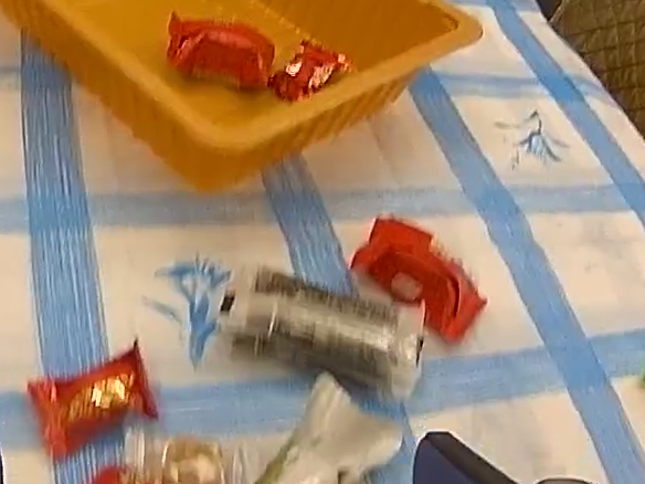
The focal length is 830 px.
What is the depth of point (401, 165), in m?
0.456
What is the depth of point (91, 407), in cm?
30.5
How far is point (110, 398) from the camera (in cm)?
30.8
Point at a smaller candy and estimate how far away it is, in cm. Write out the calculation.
Pixel: (74, 410)
Edge pixels: (39, 422), (148, 383)
Apparent size = sqrt((148 - 39)**2 + (422 - 383)**2) = 116 px
True size ~ 4.5 cm
Distance from the camera = focal length * true size / apparent size = 830 * 4.5 / 116 = 32.2 cm
